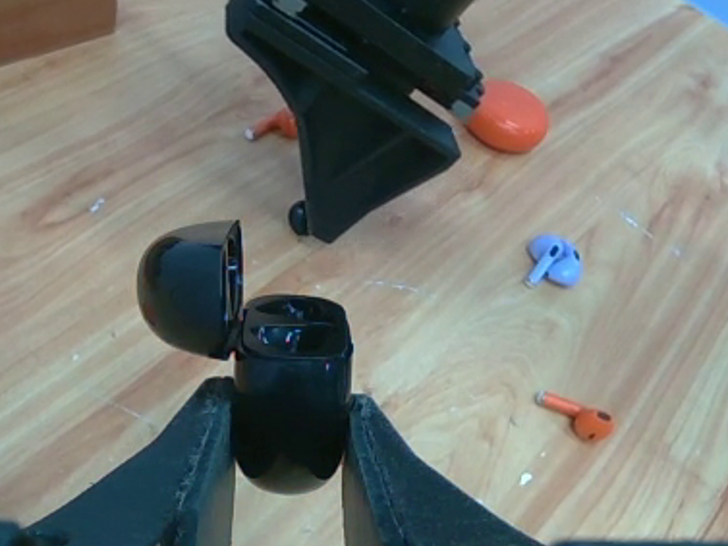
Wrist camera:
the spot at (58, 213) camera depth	32.1 centimeters
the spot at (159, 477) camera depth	9.3 centimeters
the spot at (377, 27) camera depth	25.5 centimeters
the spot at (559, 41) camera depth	54.7 centimeters
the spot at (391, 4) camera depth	26.0 centimeters
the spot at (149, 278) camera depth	12.6 centimeters
